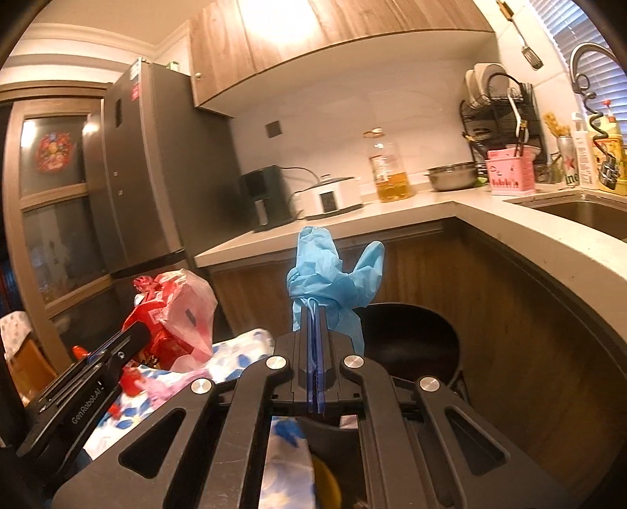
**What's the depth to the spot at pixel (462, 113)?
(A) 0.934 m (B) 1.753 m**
A

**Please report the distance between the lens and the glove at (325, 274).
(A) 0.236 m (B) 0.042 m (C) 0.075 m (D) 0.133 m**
D

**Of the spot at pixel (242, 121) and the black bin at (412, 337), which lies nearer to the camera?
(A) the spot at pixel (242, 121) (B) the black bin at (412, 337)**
B

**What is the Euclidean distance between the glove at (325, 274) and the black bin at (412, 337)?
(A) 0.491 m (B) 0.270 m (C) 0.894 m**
B

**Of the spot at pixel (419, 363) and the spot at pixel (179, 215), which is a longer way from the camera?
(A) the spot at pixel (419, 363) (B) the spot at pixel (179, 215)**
B

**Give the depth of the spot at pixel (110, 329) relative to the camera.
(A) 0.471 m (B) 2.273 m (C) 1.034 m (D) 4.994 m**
C

